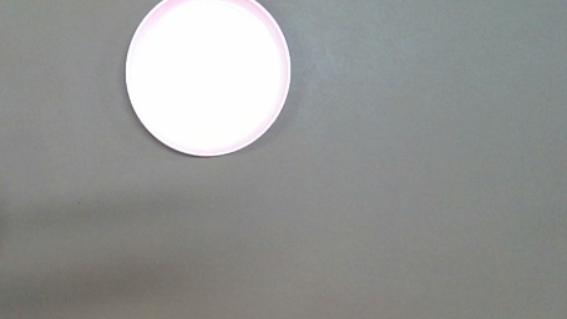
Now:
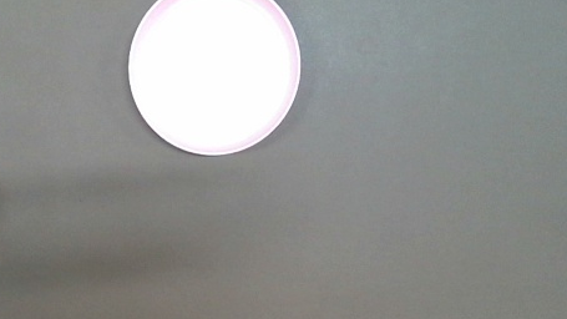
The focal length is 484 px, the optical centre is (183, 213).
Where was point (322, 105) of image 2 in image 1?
[311, 106]
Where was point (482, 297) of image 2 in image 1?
[471, 290]
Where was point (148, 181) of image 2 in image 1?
[146, 183]
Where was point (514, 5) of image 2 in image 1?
[489, 10]
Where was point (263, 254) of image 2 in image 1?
[258, 253]
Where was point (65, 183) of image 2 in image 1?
[64, 186]
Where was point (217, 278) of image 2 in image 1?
[214, 277]
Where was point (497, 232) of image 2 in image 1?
[483, 226]
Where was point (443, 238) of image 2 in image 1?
[431, 233]
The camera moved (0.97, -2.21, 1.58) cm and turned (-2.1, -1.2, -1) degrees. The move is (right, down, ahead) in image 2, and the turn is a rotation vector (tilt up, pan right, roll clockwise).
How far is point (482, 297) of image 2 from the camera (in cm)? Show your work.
In image 1: (471, 290)
Lens distortion: small
Corrected for the turn = (471, 290) rotated by (2.1, 1.2, 1) degrees = (482, 278)
Parallax in y = 278 − 297 = -19 px
Pixels from centre = 278 − 213 = 65 px
Depth = (focal length × move down − pixels from centre × move ahead) / parallax = (484 × (-2.21) − 65 × 1.58) / (-19) = (-1069.64 − 102.7) / (-19) = -1172.34 / (-19) = 61.7 cm
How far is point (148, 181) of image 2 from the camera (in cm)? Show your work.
In image 1: (146, 183)
Lens distortion: small
Corrected for the turn = (146, 183) rotated by (2.1, 1.2, 1) degrees = (157, 165)
Parallax in y = 165 − 181 = -16 px
Pixels from centre = 165 − 213 = -48 px
Depth = (focal length × move down − pixels from centre × move ahead) / parallax = (484 × (-2.21) − (-48) × 1.58) / (-16) = (-1069.64 − (-75.84)) / (-16) = -993.8 / (-16) = 62.1 cm
